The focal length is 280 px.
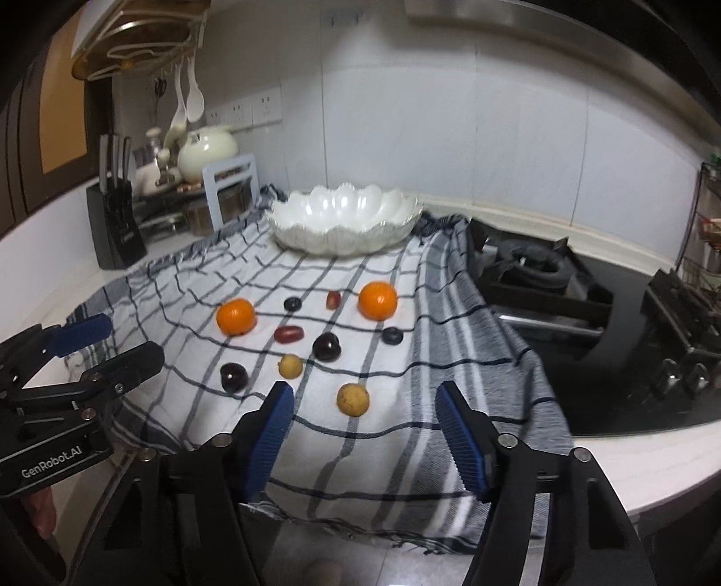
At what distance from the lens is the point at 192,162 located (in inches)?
18.55

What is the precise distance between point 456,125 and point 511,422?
0.545 meters

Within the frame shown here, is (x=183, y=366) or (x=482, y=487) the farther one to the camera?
(x=183, y=366)

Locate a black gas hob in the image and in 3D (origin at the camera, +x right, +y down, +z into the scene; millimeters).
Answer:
(563,289), at (271, -28, 307)

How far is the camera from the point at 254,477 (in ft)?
0.213

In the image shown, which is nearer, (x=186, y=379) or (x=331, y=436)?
(x=331, y=436)

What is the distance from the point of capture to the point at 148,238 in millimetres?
633

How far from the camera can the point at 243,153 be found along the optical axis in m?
0.602

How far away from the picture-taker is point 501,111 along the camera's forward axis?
0.406 metres

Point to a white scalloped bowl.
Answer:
[345,223]

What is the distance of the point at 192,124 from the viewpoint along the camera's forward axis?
22.04 inches

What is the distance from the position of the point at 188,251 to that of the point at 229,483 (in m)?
0.550

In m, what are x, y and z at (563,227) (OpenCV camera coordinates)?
(0.454, -0.188, 0.494)

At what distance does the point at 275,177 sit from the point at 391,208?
12.81 inches

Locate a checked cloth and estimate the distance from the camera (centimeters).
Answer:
[388,455], 18.2 centimeters

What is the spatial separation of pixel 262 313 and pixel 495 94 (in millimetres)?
589

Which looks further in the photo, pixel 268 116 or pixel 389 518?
pixel 268 116

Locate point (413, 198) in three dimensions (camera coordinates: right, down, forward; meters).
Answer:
(0.094, -0.214, 0.498)

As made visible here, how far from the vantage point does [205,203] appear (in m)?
0.507

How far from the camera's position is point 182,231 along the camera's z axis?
638 mm
